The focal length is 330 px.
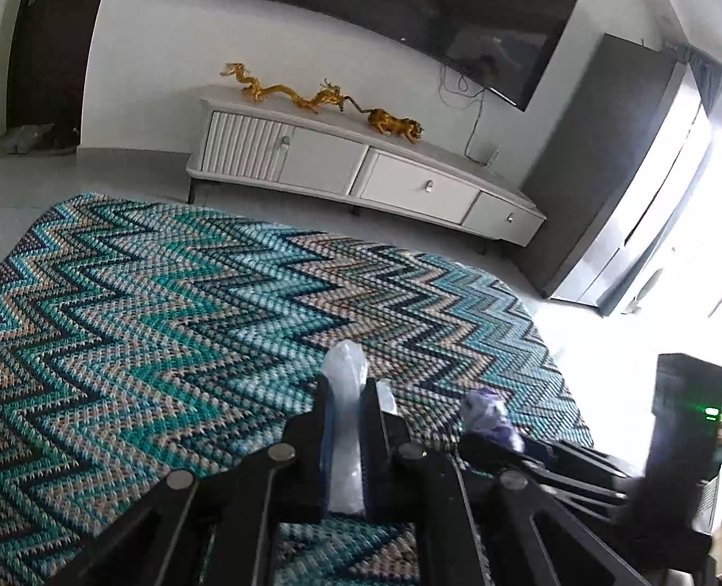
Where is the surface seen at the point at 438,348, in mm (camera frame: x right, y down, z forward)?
(70, 50, 288)

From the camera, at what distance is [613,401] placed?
4.238ft

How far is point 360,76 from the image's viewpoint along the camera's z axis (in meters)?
1.18

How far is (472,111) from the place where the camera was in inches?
56.34

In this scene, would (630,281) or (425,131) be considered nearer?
(425,131)

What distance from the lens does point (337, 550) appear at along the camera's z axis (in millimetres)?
136

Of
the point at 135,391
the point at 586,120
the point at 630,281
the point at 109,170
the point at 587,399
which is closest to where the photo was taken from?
the point at 135,391

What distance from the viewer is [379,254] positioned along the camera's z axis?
354 mm

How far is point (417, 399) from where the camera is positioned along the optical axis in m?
0.24

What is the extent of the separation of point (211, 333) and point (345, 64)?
1.33 m

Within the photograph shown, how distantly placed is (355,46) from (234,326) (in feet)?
4.39

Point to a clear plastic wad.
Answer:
(348, 422)

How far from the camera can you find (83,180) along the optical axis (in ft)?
2.93

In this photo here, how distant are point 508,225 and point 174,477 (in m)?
1.85

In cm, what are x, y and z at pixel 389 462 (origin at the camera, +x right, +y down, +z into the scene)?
(0.8, 4.3, 7.6)

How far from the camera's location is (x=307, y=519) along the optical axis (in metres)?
0.07

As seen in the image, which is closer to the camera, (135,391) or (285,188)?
(135,391)

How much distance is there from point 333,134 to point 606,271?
6.134 feet
